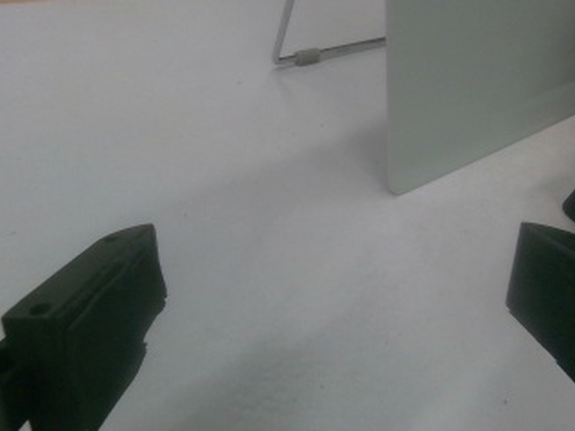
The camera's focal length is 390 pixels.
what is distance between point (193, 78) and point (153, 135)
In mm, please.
Around 69 mm.
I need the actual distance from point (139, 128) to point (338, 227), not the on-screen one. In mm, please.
Looks like 131 mm.
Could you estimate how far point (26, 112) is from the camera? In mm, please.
Approximately 231 mm.
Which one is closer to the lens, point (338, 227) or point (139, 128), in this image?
It's point (338, 227).
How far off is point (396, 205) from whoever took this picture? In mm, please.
About 199 mm.
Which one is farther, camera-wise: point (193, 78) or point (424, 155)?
That would be point (193, 78).
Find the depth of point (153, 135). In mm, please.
Roughly 225 mm.
